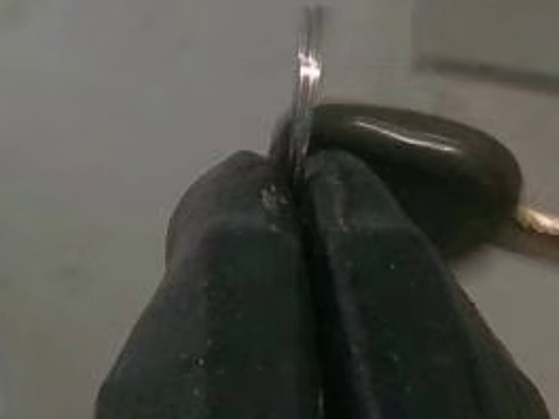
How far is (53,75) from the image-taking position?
0.453 meters

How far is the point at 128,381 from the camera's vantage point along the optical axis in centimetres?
6.4

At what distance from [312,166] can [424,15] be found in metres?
0.242

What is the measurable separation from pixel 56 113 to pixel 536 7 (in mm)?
269

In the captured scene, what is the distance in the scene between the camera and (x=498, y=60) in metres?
0.311

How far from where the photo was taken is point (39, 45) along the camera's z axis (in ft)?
1.477

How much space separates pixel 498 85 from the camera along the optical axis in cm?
31.5

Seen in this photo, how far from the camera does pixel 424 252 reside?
75mm

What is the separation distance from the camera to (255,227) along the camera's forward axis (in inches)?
3.01

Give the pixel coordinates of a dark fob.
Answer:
(424, 161)

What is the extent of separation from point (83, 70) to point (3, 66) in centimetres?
6.5

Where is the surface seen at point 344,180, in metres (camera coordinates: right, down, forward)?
(0.006, -0.003, 0.088)

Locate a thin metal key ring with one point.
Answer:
(303, 81)

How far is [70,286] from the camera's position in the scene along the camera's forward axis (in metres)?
0.515

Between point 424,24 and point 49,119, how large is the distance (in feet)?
0.764

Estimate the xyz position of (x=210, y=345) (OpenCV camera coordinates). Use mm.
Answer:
(-5, 10, 64)
